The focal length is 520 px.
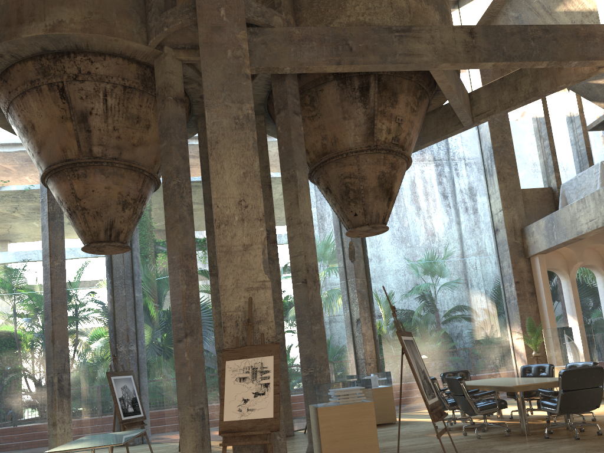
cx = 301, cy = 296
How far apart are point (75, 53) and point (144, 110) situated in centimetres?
125

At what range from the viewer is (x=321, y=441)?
648cm

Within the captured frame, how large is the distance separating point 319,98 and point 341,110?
16.5 inches

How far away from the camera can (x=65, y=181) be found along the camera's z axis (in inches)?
334

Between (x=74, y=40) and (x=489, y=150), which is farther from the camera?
(x=489, y=150)

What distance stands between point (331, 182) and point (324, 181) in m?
0.19

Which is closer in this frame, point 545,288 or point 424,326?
point 545,288

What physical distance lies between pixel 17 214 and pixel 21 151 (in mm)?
5470

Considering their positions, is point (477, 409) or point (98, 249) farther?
point (98, 249)

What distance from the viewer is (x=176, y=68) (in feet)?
27.0

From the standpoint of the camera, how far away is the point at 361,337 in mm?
11955

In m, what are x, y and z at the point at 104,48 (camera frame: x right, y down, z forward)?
(-3.00, -3.77, 7.87)

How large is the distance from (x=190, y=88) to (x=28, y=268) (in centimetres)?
1718

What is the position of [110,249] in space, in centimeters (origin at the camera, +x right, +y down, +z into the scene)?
(-339, -83, 915)

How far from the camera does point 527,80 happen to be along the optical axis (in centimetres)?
959

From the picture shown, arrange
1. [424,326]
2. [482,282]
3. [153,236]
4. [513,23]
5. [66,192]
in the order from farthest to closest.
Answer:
[482,282]
[424,326]
[153,236]
[513,23]
[66,192]

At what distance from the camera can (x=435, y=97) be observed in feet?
34.2

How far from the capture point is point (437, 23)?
867 centimetres

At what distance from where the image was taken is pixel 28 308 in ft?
124

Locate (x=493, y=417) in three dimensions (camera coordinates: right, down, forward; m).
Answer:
(3.48, 2.21, 9.43)

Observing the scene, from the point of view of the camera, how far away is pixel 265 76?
9081mm

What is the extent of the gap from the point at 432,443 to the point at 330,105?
5733 mm

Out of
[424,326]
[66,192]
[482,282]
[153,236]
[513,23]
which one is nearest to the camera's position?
[66,192]
